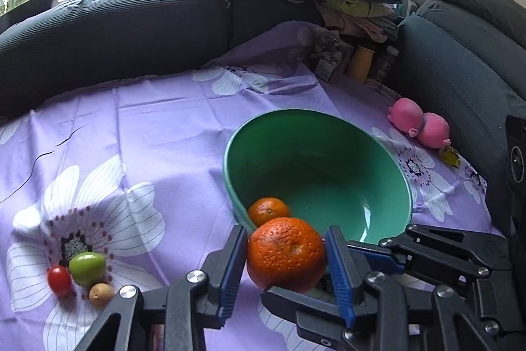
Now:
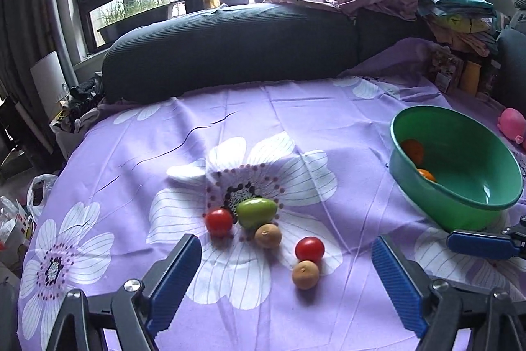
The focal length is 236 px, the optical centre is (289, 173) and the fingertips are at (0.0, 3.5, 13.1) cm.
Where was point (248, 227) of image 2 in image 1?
[84, 285]
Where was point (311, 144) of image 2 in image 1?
[143, 172]
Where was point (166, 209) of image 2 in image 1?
[16, 270]
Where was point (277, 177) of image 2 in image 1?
[103, 222]
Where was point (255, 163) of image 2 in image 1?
[81, 206]
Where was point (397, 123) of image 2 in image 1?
[240, 140]
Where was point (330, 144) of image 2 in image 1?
[164, 169]
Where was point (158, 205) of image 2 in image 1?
[10, 265]
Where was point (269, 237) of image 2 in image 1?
[100, 301]
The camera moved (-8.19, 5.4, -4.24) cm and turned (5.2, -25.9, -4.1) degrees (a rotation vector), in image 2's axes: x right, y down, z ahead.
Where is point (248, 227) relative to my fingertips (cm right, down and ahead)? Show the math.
Match in image 1: (84, 285)
Lens distortion: too large to triangulate
Estimated depth ≈ 24.6 cm
Right of the camera ≈ -4.5 cm
Down from the camera ≈ 5.8 cm
From the fingertips = (right, down, depth) - fingertips = (-4.5, 5.8, 24.6) - (0.0, 3.5, 13.1) = (-4.5, 2.3, 11.5) cm
Would closing now pinch that exact spot? no
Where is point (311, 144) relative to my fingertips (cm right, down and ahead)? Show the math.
Match in image 1: (143, 172)
Lens distortion: too large to triangulate
Estimated depth ≈ 31.9 cm
Right of the camera = (x - centre x) × depth / focal length = (311 - 289) × 31.9 / 236 = 3.0 cm
Down from the camera = (y - centre y) × depth / focal length = (144 - 173) × 31.9 / 236 = -3.9 cm
From the fingertips = (right, down, depth) - fingertips = (3.0, -3.9, 31.9) - (0.0, 3.5, 13.1) = (3.0, -7.4, 18.8) cm
Would closing now pinch that exact spot? no
